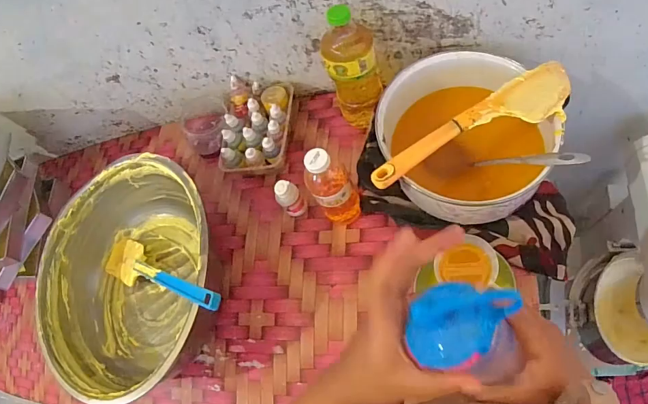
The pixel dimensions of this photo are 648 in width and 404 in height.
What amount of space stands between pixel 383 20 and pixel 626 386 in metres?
1.248

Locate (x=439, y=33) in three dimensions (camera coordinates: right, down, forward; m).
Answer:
(0.167, -0.271, 0.604)

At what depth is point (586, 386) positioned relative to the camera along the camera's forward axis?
0.740 feet

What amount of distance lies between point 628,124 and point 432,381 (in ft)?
2.713

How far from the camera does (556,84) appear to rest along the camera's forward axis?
1.667 feet

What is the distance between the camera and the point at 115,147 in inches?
36.08

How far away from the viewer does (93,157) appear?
92.4cm

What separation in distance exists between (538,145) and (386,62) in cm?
28.3

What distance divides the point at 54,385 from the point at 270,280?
1.892 feet

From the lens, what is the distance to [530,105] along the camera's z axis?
0.505 meters

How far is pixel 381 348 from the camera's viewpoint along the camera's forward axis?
0.272 m

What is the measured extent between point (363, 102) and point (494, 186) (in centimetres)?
24.3

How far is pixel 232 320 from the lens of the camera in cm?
64.0

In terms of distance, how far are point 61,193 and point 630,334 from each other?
1.423 m

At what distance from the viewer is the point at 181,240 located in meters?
0.716

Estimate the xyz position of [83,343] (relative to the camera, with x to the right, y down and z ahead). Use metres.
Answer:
(-0.457, 0.232, 0.646)

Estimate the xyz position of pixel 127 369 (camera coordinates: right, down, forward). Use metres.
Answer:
(-0.363, 0.275, 0.642)

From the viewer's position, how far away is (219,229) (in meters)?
0.700
